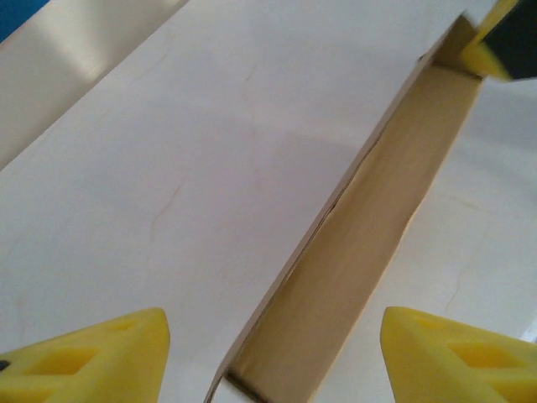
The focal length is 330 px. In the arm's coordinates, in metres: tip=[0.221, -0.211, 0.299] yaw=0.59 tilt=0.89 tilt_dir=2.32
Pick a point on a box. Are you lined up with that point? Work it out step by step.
Box: pixel (377, 218)
Where the gripper would land if lowered straight down: (313, 337)
Error right in the picture ≈ 0.048 m
Error up in the picture ≈ 0.074 m
Picture right, in the arm's axes = (cos(yaw), sin(yaw)) = (cos(0.59), sin(0.59)) = (0.831, 0.556)
Picture up, in the arm's axes = (-sin(yaw), cos(yaw)) = (-0.556, 0.831)
Move = error right × picture right + error up × picture up = 0.048 × (0.831, 0.556) + 0.074 × (-0.556, 0.831) = (-0.001, 0.088) m
Goal = tip + move = (0.221, -0.211) + (-0.001, 0.088) = (0.220, -0.123) m
Distance to move = √((-0.001)² + 0.088²) = 0.088 m
Lined up (within 0.02 m)? 0.088 ≥ 0.02, so no
